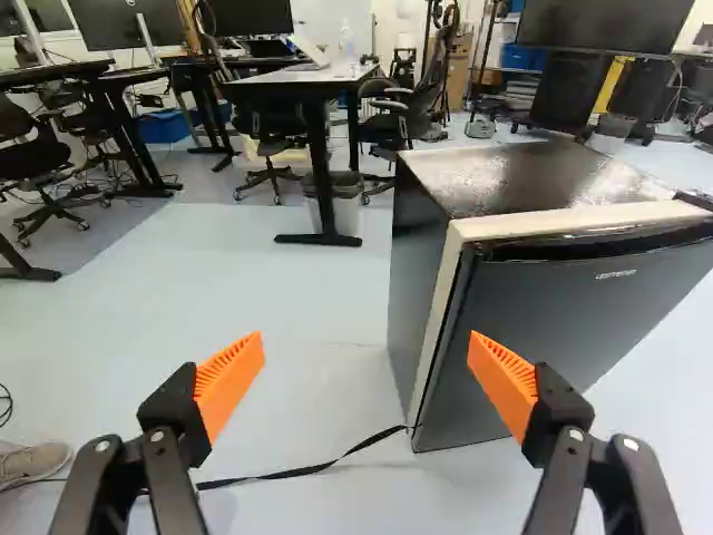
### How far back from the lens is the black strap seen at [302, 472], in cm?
81

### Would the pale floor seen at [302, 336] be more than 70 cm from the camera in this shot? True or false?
true

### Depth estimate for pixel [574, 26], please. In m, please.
2.75

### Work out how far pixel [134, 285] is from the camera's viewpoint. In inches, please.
58

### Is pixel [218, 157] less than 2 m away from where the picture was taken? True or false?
false

